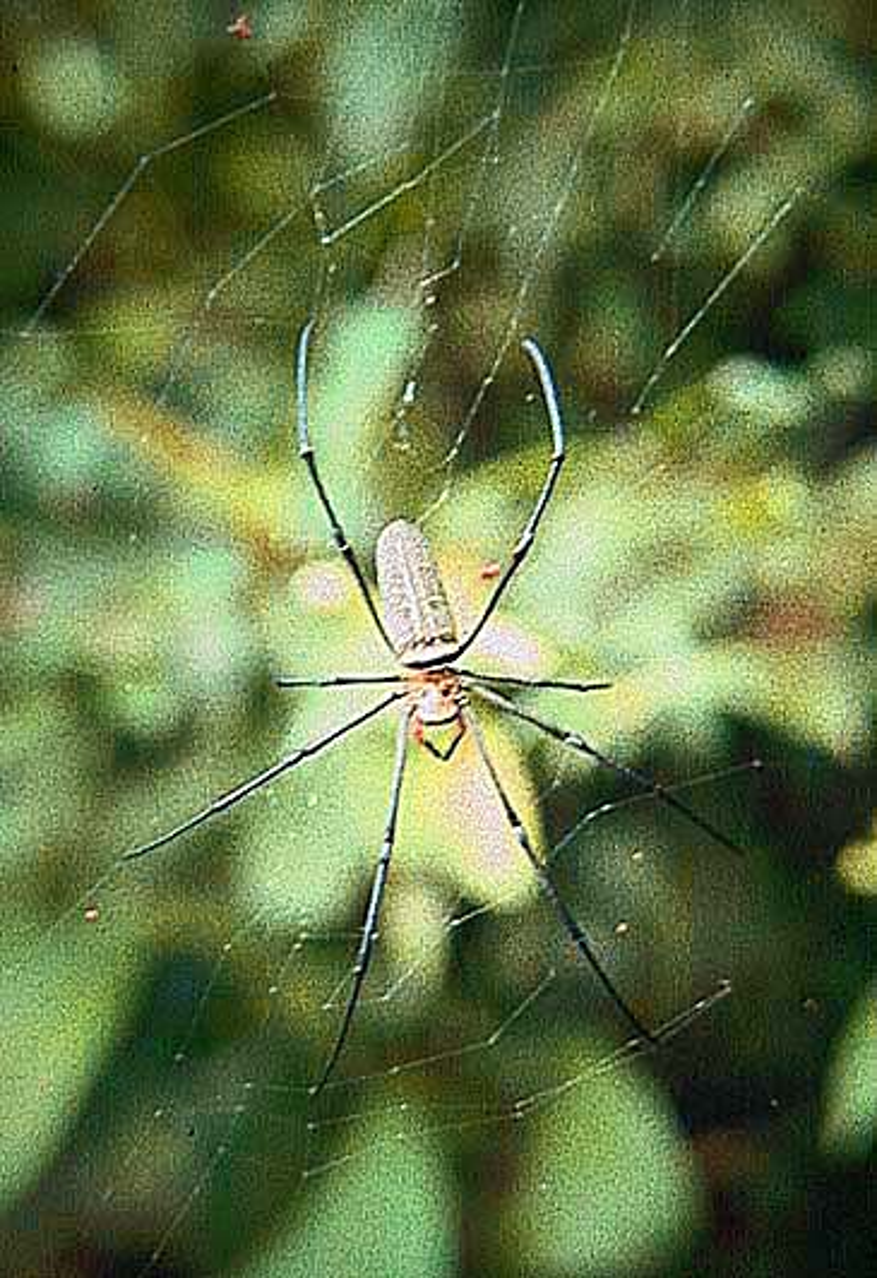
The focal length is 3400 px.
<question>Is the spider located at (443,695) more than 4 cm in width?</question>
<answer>Yes</answer>
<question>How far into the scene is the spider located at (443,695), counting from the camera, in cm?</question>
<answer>63.1</answer>
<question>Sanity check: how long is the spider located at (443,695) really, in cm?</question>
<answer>14.0</answer>
